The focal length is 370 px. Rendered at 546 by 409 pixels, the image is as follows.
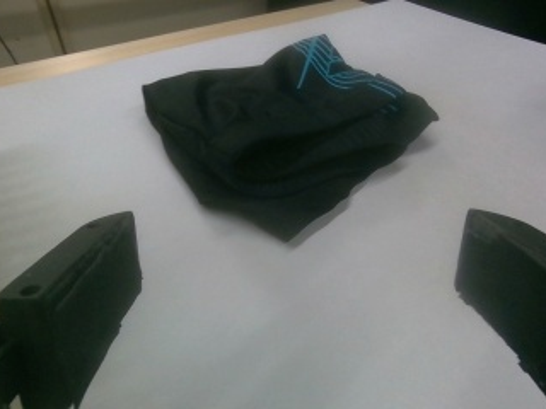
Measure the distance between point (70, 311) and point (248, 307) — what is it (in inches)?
5.20

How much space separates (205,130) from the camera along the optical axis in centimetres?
24.2

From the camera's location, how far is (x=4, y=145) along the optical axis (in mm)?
275

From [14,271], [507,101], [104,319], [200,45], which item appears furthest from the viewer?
[200,45]

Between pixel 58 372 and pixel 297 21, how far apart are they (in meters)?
0.584

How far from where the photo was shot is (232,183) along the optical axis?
8.59 inches

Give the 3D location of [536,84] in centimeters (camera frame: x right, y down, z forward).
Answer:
(28.0, -12.8, 40.0)

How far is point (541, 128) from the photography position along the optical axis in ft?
1.101

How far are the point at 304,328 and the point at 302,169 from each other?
10.0 cm

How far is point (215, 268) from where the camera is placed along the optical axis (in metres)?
0.206

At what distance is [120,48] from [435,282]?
44.5 cm

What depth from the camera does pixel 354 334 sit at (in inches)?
7.20

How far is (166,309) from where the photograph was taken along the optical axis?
0.186 metres

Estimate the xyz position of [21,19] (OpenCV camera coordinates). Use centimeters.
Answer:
(-79.7, -58.6, 113.8)

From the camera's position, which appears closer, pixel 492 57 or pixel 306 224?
pixel 306 224

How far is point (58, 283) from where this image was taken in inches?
2.48

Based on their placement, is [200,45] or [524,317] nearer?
[524,317]
